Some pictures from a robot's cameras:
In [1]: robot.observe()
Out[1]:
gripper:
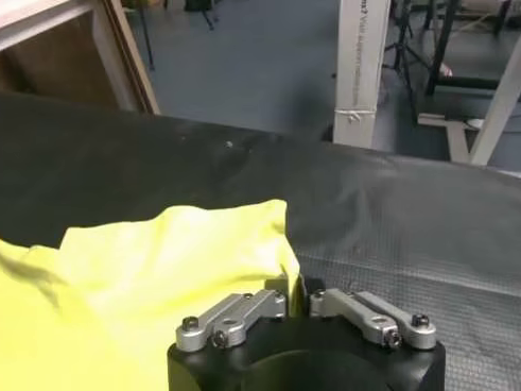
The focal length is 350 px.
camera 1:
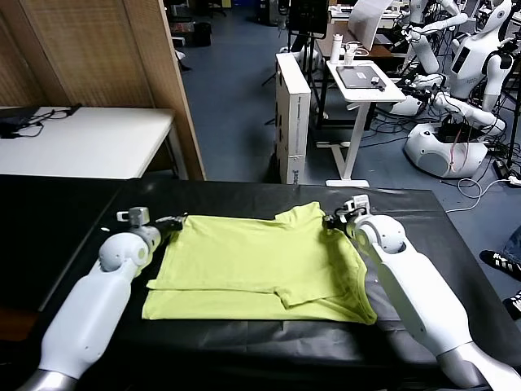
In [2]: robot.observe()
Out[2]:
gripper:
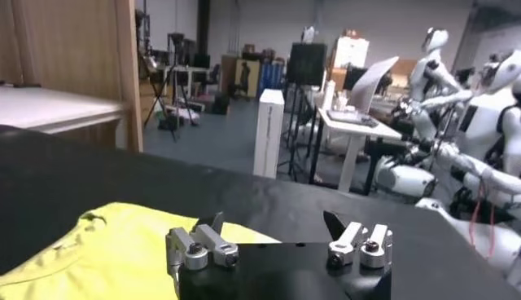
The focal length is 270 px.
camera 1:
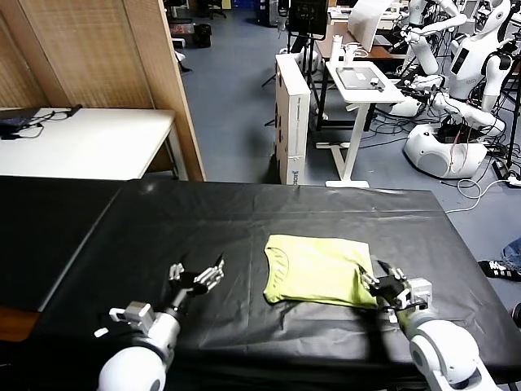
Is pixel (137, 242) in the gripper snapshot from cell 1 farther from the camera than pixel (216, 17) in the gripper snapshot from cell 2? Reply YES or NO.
NO
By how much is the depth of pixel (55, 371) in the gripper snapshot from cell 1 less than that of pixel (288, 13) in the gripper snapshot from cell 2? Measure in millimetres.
4974 mm
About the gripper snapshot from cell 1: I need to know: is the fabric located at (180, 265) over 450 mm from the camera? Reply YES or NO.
NO
